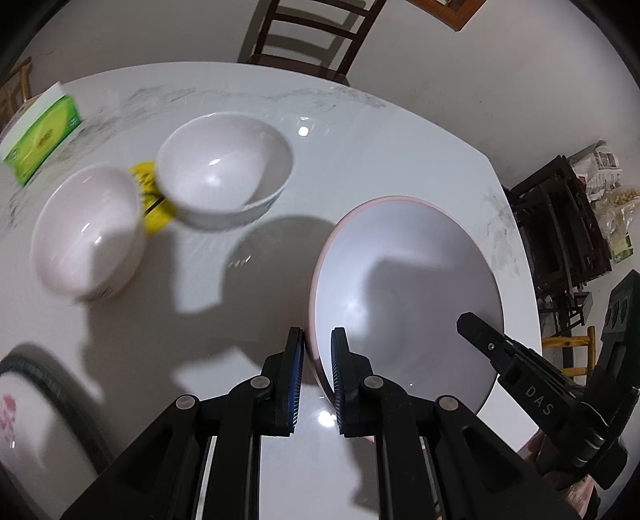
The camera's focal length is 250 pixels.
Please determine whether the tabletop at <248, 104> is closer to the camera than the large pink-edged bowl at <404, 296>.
No.
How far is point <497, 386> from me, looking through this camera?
It's 268 mm away.
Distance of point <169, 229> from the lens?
I'd estimate 194 mm.
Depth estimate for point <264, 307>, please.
It's roughly 203 mm from the lens.
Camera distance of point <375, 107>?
Estimated at 378 mm.
